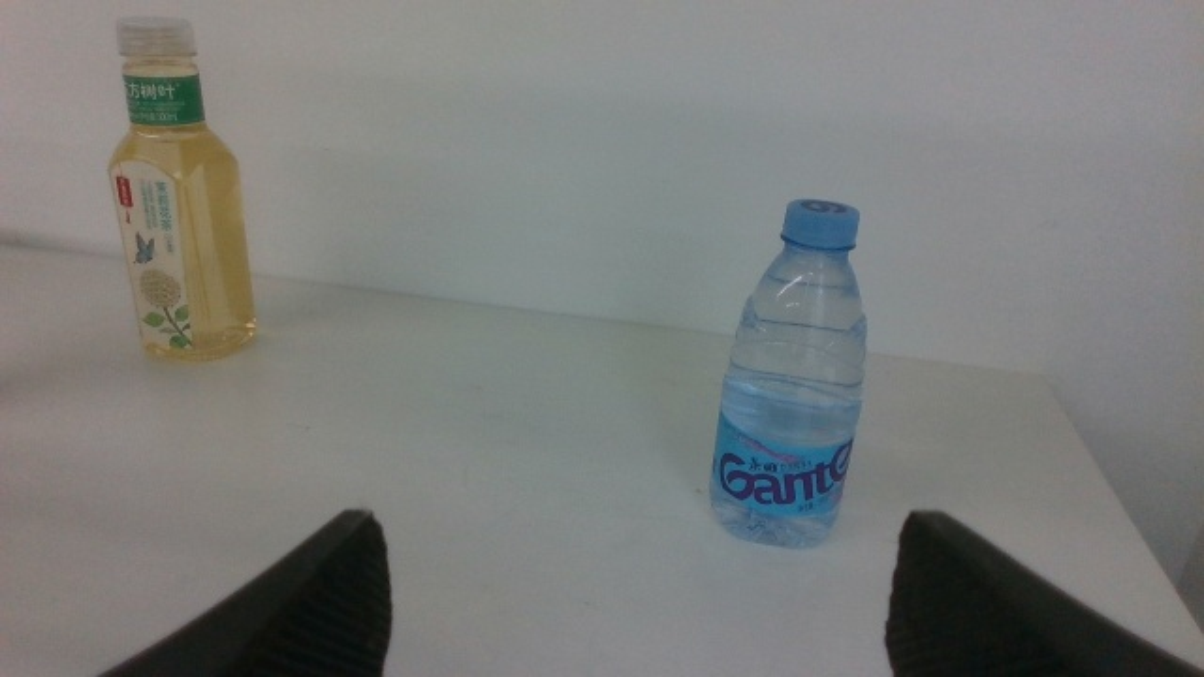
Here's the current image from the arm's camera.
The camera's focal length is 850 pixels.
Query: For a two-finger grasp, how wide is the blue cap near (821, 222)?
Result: 0.029 meters.
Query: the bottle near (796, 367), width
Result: 0.058 meters.
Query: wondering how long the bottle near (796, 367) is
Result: 0.164 meters.
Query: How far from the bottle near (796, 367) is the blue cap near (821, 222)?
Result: 0.065 meters.
